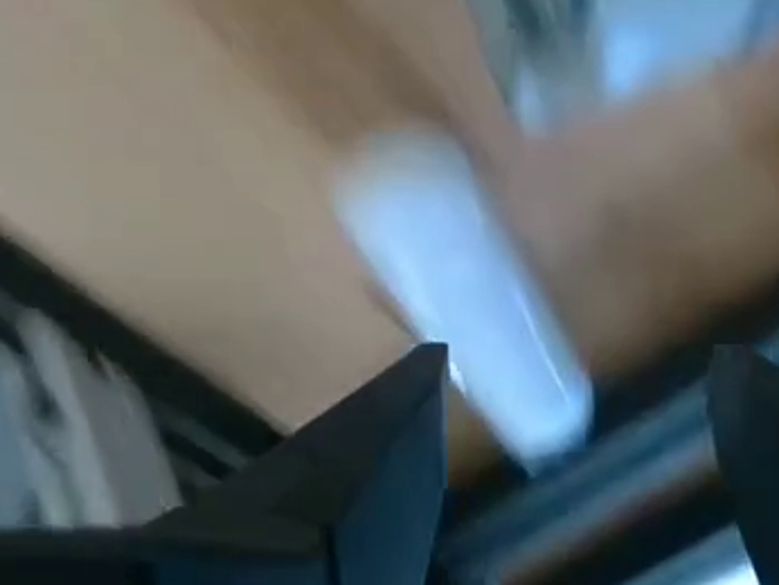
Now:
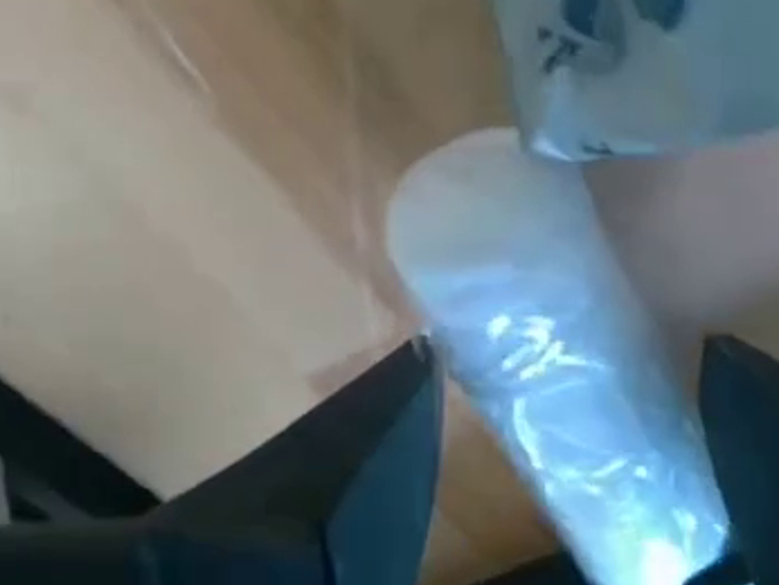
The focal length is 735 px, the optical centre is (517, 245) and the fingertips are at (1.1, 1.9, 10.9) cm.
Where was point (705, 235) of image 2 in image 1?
[624, 148]
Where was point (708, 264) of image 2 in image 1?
[625, 164]
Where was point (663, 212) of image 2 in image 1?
[589, 135]
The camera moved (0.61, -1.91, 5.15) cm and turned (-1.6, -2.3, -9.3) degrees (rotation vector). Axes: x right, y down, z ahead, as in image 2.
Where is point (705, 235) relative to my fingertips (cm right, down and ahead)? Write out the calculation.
In image 1: (624, 148)
Lens distortion: small
Without the rotation = (624, 148) rotated by (1.6, 2.3, 9.3) degrees = (671, 148)
Shift in y = 148 - 235 = -87 px
Pixels from centre = 148 - 245 = -97 px
Depth = (focal length * move down - pixels from centre * move ahead) / shift = (735 * (-1.91) - (-97) * 5.15) / (-87) = (-1403.85 - (-499.55)) / (-87) = -904.3 / (-87) = 10.4 cm
Right of the camera = (x - centre x) * depth / focal length = (705 - 517) * 10.4 / 735 = 2.7 cm
Down from the camera = (y - centre y) * depth / focal length = (235 - 245) * 10.4 / 735 = -0.1 cm
From the fingertips = (right, down, depth) - fingertips = (2.7, -0.1, 10.4) - (1.1, 1.9, 10.9) = (1.6, -2.0, -0.5) cm
Would the fingertips close on that exact spot? no
